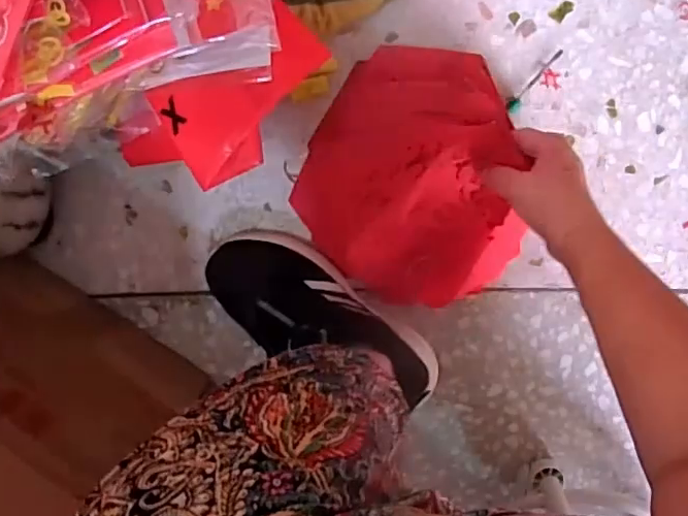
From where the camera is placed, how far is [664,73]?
0.518 metres

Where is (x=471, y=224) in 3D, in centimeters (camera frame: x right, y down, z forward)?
(10.0, -2.7, 49.2)

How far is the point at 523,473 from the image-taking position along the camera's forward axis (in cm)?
59.3

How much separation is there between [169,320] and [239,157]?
234mm

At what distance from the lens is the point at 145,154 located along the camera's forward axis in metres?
0.516

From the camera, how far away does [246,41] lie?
1.424 ft

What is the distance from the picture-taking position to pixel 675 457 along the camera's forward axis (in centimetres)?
28.3

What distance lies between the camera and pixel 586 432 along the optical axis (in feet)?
1.918

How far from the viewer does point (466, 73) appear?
0.489m

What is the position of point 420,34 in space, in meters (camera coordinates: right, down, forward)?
(0.064, -0.202, 0.544)

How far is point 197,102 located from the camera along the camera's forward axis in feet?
1.486

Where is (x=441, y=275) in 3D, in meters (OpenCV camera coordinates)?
(0.080, 0.014, 0.515)

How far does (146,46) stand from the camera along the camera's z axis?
1.153 feet

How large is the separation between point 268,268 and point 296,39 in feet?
0.661
